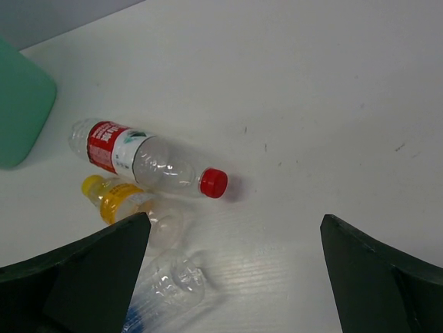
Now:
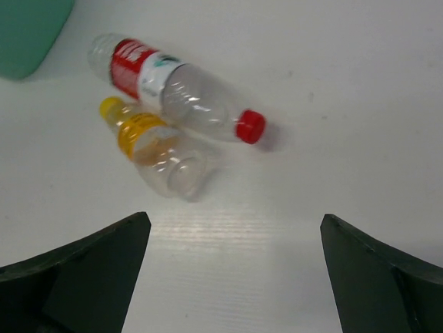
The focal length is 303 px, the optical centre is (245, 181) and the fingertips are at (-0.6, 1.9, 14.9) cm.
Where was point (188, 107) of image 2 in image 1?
[159, 173]
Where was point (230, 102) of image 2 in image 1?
[195, 163]
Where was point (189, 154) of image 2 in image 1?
[166, 213]
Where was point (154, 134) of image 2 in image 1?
[132, 201]
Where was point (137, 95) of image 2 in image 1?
[113, 169]
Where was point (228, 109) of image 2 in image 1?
[195, 170]
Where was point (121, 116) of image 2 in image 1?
[102, 190]
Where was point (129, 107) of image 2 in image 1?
[108, 181]
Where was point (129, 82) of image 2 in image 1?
[104, 160]
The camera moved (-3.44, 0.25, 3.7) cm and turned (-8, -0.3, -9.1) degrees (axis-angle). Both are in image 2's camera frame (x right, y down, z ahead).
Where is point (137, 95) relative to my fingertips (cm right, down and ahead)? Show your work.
Same point in image 1: (113, 169)
Lens distortion: small
Corrected for the turn = (113, 169) rotated by (8, 0.3, 9.1) degrees = (119, 105)
Shift in x = 119 - 137 = -18 px
Pixels from centre = 119 - 245 = -126 px
Depth = (focal length * move right - pixels from centre * move ahead) / shift = (303 * (-3.44) - (-126) * 3.7) / (-18) = (-1042.32 - (-466.2)) / (-18) = -576.12 / (-18) = 32.0 cm
Right of the camera = (x - centre x) * depth / focal length = (137 - 245) * 32.0 / 303 = -11.4 cm
Down from the camera = (y - centre y) * depth / focal length = (95 - 181) * 32.0 / 303 = -9.1 cm
From the fingertips = (right, down, depth) - fingertips = (-11.4, -9.1, 32.0) - (-0.6, 1.9, 14.9) = (-10.8, -11.0, 17.1) cm
Between the fingers? no
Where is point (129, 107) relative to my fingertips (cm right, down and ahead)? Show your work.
Same point in image 1: (108, 181)
Lens distortion: small
Corrected for the turn = (108, 181) rotated by (8, 0.3, 9.1) degrees = (113, 117)
Shift in x = 113 - 129 = -16 px
Pixels from centre = 113 - 245 = -132 px
Depth = (focal length * move right - pixels from centre * move ahead) / shift = (303 * (-3.44) - (-132) * 3.7) / (-16) = (-1042.32 - (-488.4)) / (-16) = -553.92 / (-16) = 34.6 cm
Right of the camera = (x - centre x) * depth / focal length = (129 - 245) * 34.6 / 303 = -13.2 cm
Down from the camera = (y - centre y) * depth / focal length = (107 - 181) * 34.6 / 303 = -8.5 cm
From the fingertips = (right, down, depth) - fingertips = (-13.2, -8.5, 34.6) - (-0.6, 1.9, 14.9) = (-12.6, -10.4, 19.7) cm
Between the fingers? no
